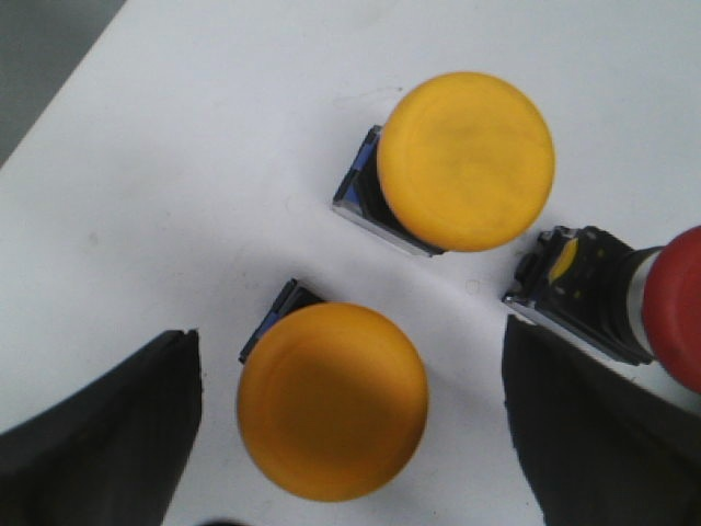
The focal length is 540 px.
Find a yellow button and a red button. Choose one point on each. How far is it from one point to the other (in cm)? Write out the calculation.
Yellow button: at (466, 153), depth ≈ 11.2 cm
Red button: at (673, 285), depth ≈ 11.7 cm
Difference across the image ≈ 5.3 cm
Depth difference = 11.7 − 11.2 = 0.5 cm
Total distance = √(difference across the image² + depth difference²) = √(5.3² + 0.5²) = 5.3 cm
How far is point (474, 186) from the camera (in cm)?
11.2
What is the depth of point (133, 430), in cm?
8.5
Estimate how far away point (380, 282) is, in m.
0.185
